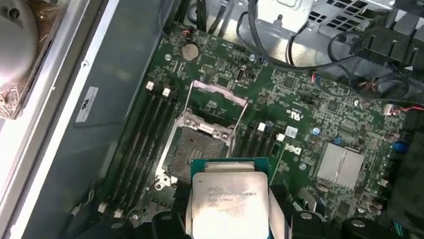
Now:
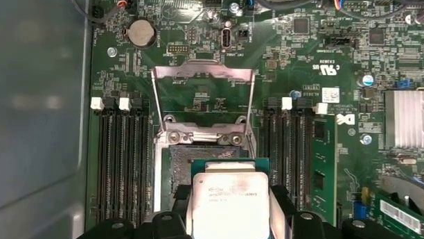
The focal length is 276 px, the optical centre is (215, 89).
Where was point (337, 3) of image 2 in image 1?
[313, 79]
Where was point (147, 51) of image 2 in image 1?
[189, 64]
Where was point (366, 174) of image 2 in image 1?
[294, 186]
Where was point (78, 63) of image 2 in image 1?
[147, 57]
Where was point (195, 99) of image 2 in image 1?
[208, 104]
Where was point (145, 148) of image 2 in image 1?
[167, 122]
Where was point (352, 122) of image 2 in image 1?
[298, 153]
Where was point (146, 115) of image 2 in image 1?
[175, 103]
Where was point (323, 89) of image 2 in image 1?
[288, 126]
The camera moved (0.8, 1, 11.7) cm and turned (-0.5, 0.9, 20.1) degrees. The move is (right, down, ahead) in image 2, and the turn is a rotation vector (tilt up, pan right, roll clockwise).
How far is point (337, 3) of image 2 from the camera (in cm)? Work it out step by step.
In image 1: (313, 79)
Lens distortion: small
With the camera's turn undone = (313, 79) rotated by (0.5, -0.9, -20.1) degrees = (299, 45)
Shift in y = 45 - 3 = 42 px
Pixels from centre = 45 - 89 = -44 px
Depth = (focal length * move down - pixels from centre * move ahead) / shift = (276 * 1 - (-44) * 11.7) / 42 = (276 - (-514.8)) / 42 = 790.8 / 42 = 18.8 cm
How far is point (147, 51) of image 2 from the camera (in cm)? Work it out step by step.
In image 1: (189, 64)
Lens distortion: small
With the camera's turn undone = (189, 64) rotated by (0.5, -0.9, -20.1) degrees = (177, 73)
Shift in x = 177 - 147 = 30 px
Pixels from centre = 177 - 215 = -38 px
Depth = (focal length * move right - pixels from centre * move ahead) / shift = (276 * 0.8 - (-38) * 11.7) / 30 = (220.8 - (-444.6)) / 30 = 665.4 / 30 = 22.2 cm
